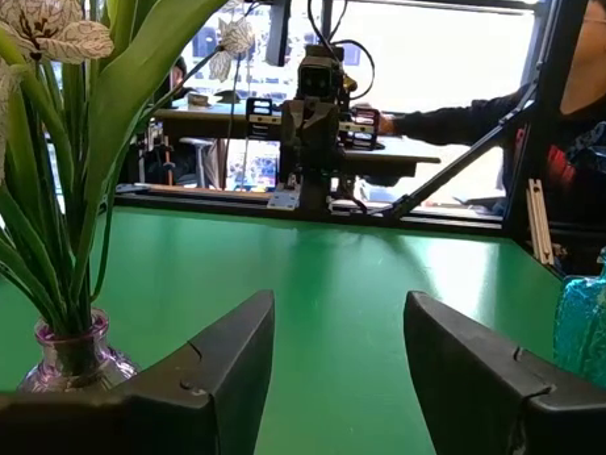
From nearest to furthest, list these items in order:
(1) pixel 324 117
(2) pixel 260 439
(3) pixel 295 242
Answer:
(2) pixel 260 439 → (1) pixel 324 117 → (3) pixel 295 242

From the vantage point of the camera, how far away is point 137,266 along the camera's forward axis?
565 mm

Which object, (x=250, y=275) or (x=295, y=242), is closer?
(x=250, y=275)

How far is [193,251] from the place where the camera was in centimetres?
62.1

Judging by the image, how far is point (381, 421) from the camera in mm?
338

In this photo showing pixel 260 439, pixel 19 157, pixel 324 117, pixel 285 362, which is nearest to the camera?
pixel 19 157

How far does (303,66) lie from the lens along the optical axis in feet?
1.906

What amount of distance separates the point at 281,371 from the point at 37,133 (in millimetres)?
302

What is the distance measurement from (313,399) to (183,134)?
920 mm

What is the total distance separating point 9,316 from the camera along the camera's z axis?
0.432 m

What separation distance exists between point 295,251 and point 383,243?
0.158 metres

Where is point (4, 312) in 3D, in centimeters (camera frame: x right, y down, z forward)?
(-31.2, 8.9, 43.9)

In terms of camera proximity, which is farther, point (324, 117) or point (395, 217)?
point (395, 217)

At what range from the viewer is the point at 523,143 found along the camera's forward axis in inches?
28.88

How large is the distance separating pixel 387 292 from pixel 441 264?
145 mm

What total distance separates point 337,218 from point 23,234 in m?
0.664

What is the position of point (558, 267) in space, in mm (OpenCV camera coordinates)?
(402, 63, 664)

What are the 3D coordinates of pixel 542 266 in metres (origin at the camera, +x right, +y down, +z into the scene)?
(0.383, 0.062, 0.676)

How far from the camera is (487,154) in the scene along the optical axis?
74.9 centimetres

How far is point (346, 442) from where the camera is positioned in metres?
0.315

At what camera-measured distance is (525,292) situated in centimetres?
57.7

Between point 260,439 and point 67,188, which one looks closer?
point 67,188

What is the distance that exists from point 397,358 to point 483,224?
0.476 meters
